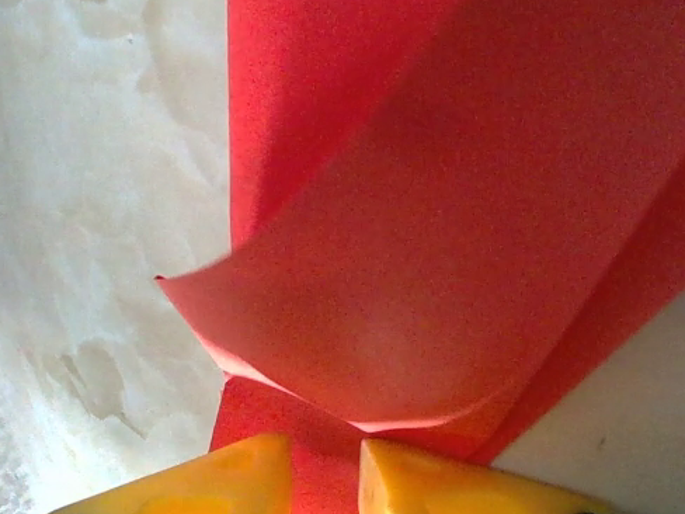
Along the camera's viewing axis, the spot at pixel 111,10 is 4.0 in out.
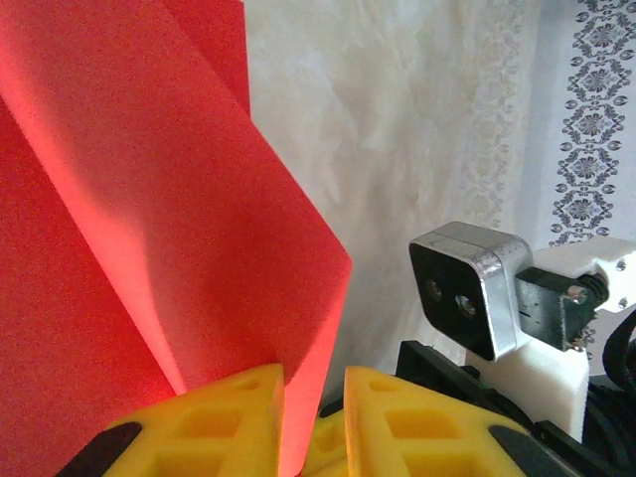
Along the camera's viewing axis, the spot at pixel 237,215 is 3.1 in out.
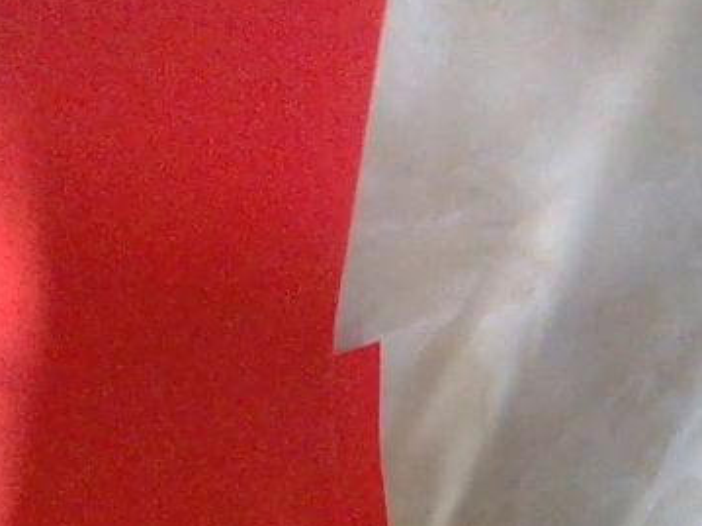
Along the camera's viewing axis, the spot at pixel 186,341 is 2.9 in out.
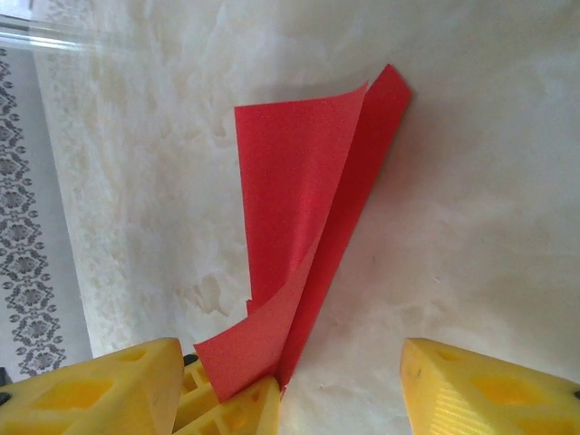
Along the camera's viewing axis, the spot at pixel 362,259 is 5.3 in out.
